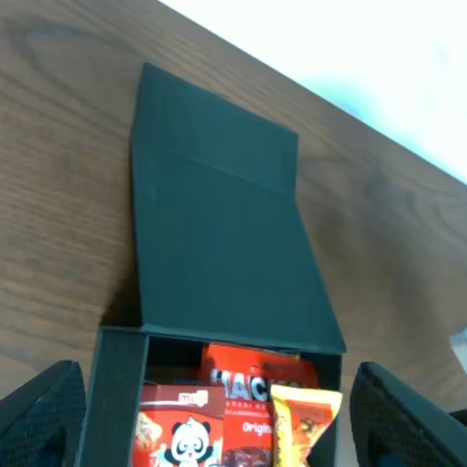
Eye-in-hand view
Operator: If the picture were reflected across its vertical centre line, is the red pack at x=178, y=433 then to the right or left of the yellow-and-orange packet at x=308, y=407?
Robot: right
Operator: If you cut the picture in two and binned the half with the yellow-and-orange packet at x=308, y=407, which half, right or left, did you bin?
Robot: right
